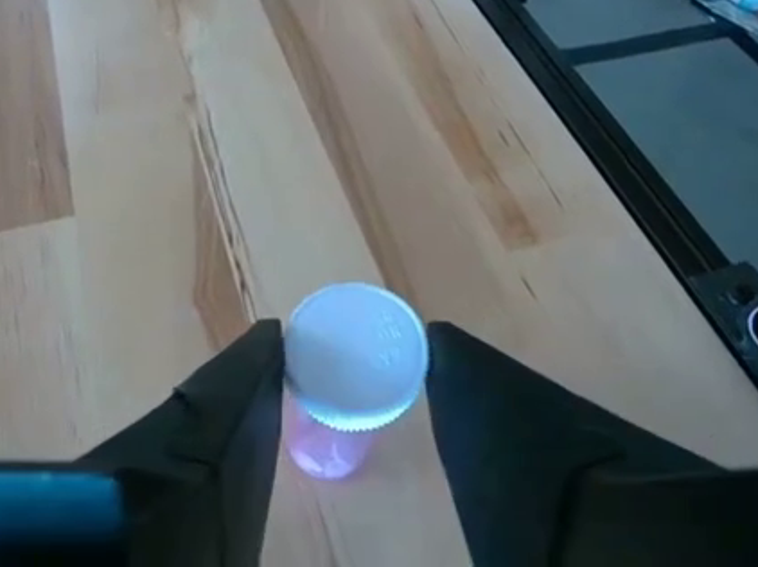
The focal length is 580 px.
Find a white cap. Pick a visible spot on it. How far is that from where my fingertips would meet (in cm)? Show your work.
Where the fingertips would meet: at (365, 351), depth ≈ 11.0 cm
White cap: at (356, 334), depth ≈ 10.4 cm
Forward = object depth - fingertip depth = 10.4 - 11.0 = -0.6 cm
Right of the fingertips ≈ -0.2 cm
Down from the fingertips ≈ -0.4 cm
Straight-line distance = √(forward² + right² + down²) = √((-0.6)² + (-0.2)² + (-0.4)²) = 0.7 cm
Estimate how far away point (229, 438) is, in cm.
6.3
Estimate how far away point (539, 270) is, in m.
0.188
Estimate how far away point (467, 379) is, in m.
0.084
